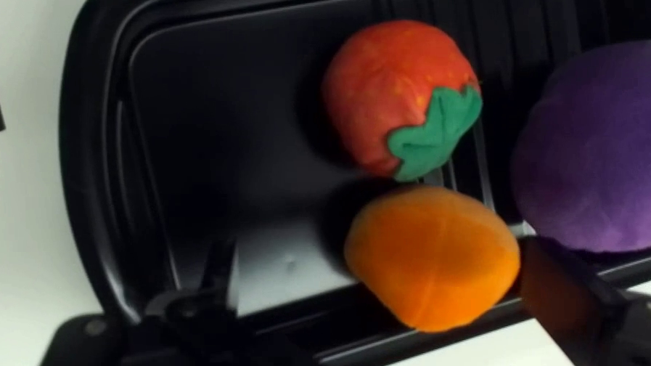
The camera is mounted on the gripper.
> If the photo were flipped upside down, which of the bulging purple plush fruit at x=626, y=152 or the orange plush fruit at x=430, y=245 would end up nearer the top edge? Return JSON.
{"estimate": "the orange plush fruit"}
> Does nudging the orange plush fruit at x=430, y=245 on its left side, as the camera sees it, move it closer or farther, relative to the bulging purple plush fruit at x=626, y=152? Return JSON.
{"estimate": "closer"}
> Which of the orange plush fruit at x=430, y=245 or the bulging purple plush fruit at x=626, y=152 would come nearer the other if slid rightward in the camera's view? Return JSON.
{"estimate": "the orange plush fruit"}
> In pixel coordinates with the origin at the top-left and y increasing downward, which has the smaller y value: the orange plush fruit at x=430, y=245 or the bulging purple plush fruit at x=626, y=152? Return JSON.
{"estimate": "the bulging purple plush fruit"}
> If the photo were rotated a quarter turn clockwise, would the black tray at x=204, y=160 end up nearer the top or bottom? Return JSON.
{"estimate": "top"}
